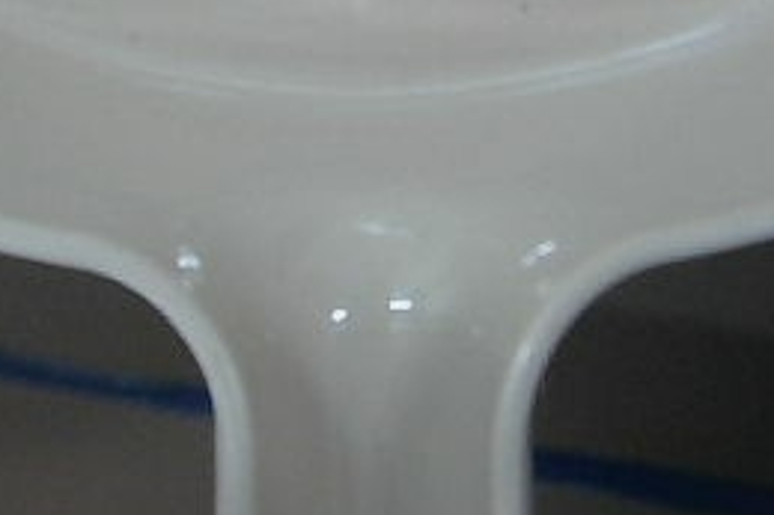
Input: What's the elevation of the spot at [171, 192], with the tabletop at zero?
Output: It's 18.2 cm up.
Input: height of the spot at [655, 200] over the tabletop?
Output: Its height is 18.8 cm.
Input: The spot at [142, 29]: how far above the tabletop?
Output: Its height is 16.8 cm.
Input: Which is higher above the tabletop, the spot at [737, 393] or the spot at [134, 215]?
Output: It's the spot at [134, 215].
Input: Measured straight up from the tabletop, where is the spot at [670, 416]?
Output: Its height is 0.0 cm.
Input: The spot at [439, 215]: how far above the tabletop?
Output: Its height is 18.6 cm.
